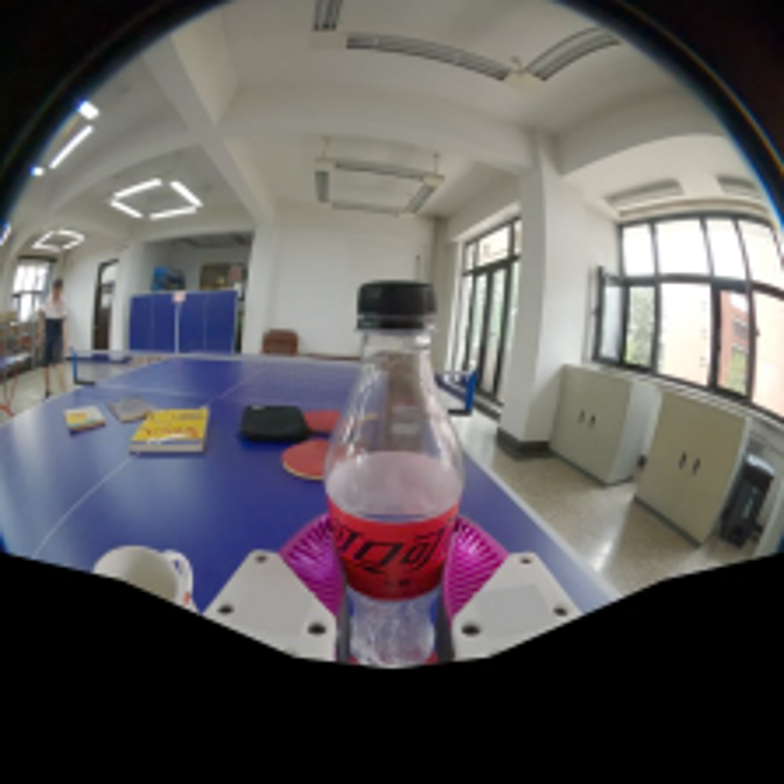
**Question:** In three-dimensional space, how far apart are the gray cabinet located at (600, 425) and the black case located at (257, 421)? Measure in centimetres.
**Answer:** 263.2

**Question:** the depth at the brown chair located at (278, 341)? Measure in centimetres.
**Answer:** 554.0

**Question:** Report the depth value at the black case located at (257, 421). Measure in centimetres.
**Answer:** 71.6

